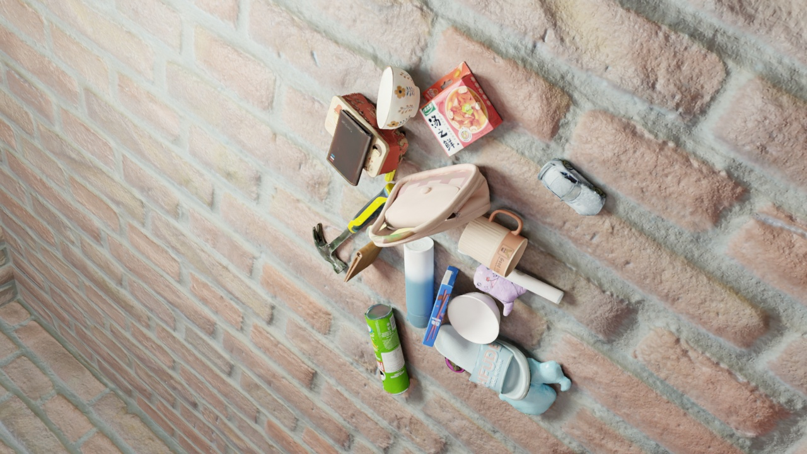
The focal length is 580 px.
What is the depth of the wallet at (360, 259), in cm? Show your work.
Opposite edges: (344, 281), (381, 247)
Physical span parallel to the image plane ≈ 11.3 cm
Span in pixels = √((381 - 344)² + (281 - 247)²) = 50 px
Distance = focal length × physical span / span in pixels = 580 × 11.3 / 50 = 131.1 cm
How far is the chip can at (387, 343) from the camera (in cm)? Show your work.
Opposite edges: (376, 303), (398, 394)
Physical span parallel to the image plane ≈ 23.1 cm
Span in pixels = √((398 - 376)² + (394 - 303)²) = 94 px
Distance = focal length × physical span / span in pixels = 580 × 23.1 / 94 = 142.5 cm
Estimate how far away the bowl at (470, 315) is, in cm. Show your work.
Opposite edges: (447, 317), (500, 317)
Physical span parallel to the image plane ≈ 10.9 cm
Span in pixels = 500 - 447 = 53 px
Distance = focal length × physical span / span in pixels = 580 × 10.9 / 53 = 119.3 cm
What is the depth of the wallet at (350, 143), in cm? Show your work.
Opposite edges: (341, 110), (355, 185)
Physical span parallel to the image plane ≈ 14.9 cm
Span in pixels = √((355 - 341)² + (185 - 110)²) = 76 px
Distance = focal length × physical span / span in pixels = 580 × 14.9 / 76 = 113.7 cm
